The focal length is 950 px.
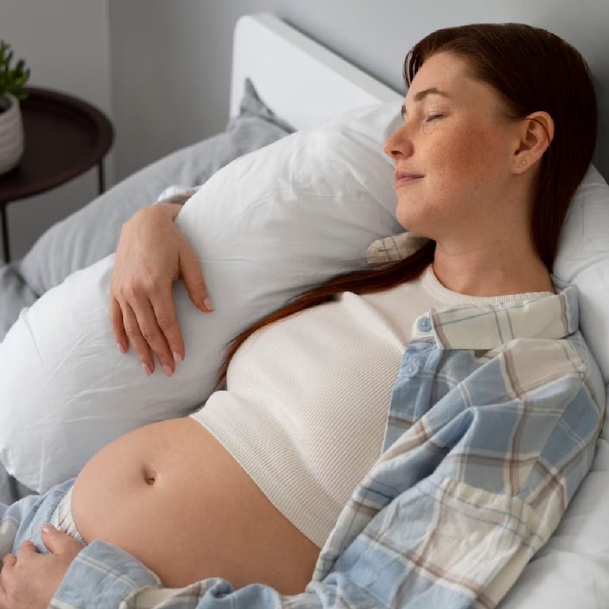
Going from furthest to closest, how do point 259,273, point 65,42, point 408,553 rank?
point 65,42 → point 259,273 → point 408,553

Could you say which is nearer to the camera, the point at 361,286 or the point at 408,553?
the point at 408,553

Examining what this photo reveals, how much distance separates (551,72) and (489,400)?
0.43 meters

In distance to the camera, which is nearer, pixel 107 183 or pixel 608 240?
pixel 608 240

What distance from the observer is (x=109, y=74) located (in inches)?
100

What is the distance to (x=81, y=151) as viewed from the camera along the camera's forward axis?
2154 mm

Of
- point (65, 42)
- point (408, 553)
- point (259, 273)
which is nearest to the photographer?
point (408, 553)

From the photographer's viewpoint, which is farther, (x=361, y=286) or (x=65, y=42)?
(x=65, y=42)

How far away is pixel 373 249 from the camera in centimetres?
136

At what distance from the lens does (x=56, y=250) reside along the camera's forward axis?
173 cm

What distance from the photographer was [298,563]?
1141 mm

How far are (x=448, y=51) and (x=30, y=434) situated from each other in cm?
79

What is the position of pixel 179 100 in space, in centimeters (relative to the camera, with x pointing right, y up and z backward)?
(-31, 51, -235)

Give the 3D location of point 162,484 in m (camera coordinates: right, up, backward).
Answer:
(-0.18, -0.23, -1.20)

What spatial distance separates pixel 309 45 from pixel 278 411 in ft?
2.77

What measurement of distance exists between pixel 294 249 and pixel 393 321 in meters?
0.18

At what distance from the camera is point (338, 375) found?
120 centimetres

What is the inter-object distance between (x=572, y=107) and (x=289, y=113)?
0.70m

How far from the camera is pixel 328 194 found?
135 cm

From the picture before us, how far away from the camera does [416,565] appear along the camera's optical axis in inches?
40.6

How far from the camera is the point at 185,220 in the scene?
4.55 ft

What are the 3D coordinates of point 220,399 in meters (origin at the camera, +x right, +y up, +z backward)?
(-0.11, -0.13, -1.27)

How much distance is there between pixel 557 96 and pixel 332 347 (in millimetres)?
432
